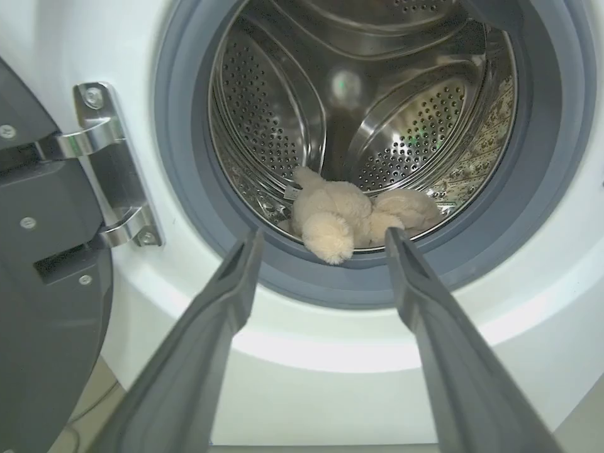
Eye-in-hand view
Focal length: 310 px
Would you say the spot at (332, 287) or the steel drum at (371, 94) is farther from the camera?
Between the spot at (332, 287) and the steel drum at (371, 94), the one lying at greater depth is the steel drum at (371, 94).
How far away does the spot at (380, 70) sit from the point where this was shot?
The spot at (380, 70) is at a depth of 53.8 centimeters.
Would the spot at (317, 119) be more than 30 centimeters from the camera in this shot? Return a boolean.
True
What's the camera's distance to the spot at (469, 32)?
The distance from the camera to the spot at (469, 32) is 49.2 centimeters.
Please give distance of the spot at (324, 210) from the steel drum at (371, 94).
A straight line from the spot at (324, 210) to the steel drum at (371, 94) would be 29.1 centimeters long.
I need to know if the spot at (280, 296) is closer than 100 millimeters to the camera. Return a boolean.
False
